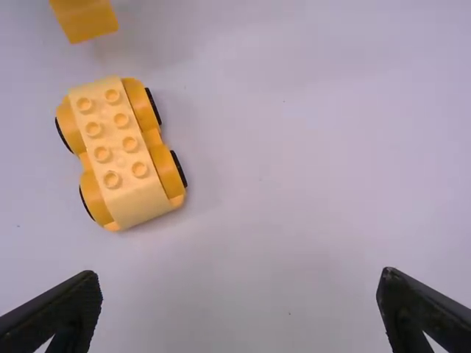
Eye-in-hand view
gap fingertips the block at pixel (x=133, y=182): 3.7 inches
